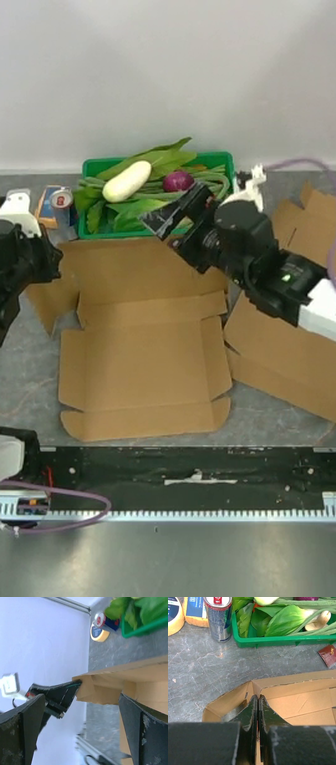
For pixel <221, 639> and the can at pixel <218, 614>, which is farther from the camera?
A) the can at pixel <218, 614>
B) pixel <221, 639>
B) pixel <221, 639>
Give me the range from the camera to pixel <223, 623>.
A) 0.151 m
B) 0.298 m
B) 0.298 m
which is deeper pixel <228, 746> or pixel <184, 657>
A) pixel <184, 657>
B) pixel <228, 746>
A) pixel <184, 657>
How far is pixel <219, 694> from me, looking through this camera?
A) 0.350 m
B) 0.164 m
A) 0.350 m
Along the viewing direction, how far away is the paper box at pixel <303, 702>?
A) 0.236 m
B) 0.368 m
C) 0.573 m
B) 0.368 m
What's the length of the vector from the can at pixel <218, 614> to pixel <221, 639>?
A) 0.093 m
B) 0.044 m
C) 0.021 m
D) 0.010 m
A) 0.093 m
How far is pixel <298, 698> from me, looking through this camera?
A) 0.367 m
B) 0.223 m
A) 0.367 m
